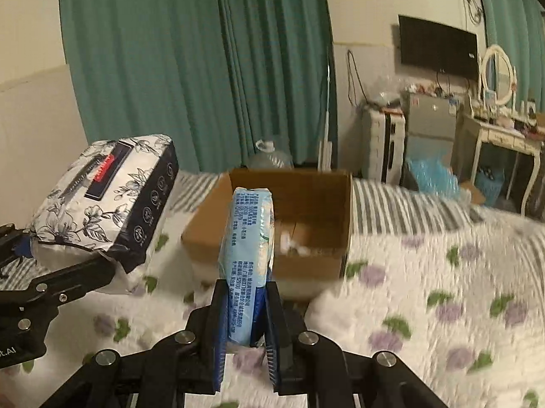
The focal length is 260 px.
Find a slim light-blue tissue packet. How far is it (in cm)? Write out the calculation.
Pixel: (246, 249)
Endpoints: (234, 342), (255, 189)
Size in the image = √((255 − 234)² + (342 − 189)²) = 154 px
True size ≈ 7.1 cm
Depth = focal length × true size / size in the image = 260 × 7.1 / 154 = 12.0 cm
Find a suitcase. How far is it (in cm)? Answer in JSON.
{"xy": [384, 130], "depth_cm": 144.8}
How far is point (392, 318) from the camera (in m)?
0.292
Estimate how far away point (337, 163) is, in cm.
207.3
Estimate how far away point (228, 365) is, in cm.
28.4
